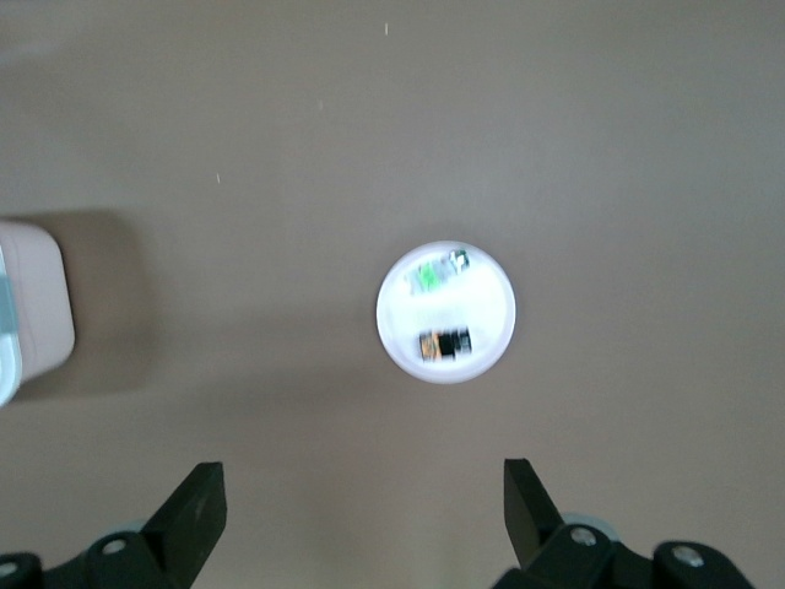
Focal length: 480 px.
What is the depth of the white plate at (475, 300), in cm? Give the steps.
Physical span ~ 19.0 cm
Edge pixels: (445, 242), (445, 383)
Apparent span = 383 - 242 = 141 px
Distance from the camera = focal length * physical span / apparent span = 480 * 19.0 / 141 = 64.7 cm
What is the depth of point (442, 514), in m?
0.679
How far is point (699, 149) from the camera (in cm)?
62.2
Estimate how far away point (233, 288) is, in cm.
65.0
